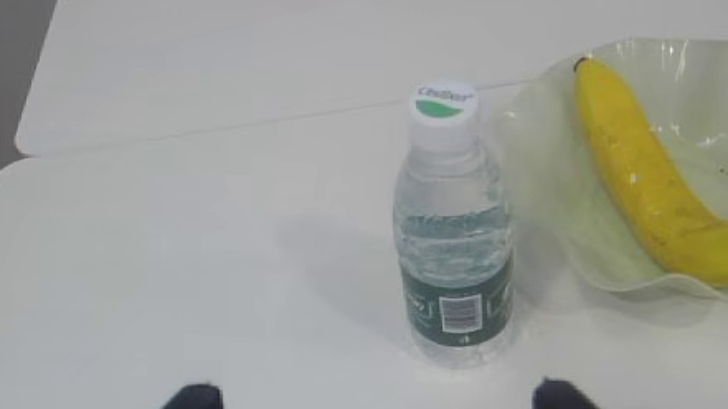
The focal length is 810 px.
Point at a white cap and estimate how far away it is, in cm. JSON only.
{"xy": [444, 106], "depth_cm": 33.6}
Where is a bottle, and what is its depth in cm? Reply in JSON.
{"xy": [451, 208], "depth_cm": 36.7}
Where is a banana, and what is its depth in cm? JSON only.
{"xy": [685, 238], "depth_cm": 44.3}
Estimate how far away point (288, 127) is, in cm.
60.8
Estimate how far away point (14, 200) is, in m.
0.602
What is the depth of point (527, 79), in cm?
60.4
